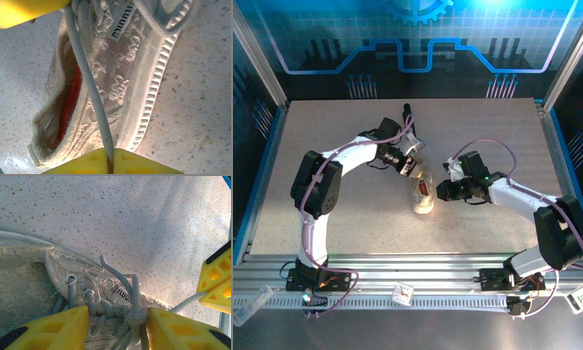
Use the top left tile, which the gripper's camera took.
Guess how far the spot at x=217, y=0 is from the lens. Measure in inches.
5.2

Can you measure the spot at x=169, y=23 to the spot at x=40, y=71? Measure in inches.
7.0

In this picture, how far from the camera is the spot at x=17, y=40? Measure in inches.
10.6

I want to know how far the spot at x=169, y=23 is from the camera. Measure in inches.
4.8

What's the camera depth reading for the spot at x=164, y=69? Measure in inches.
5.9

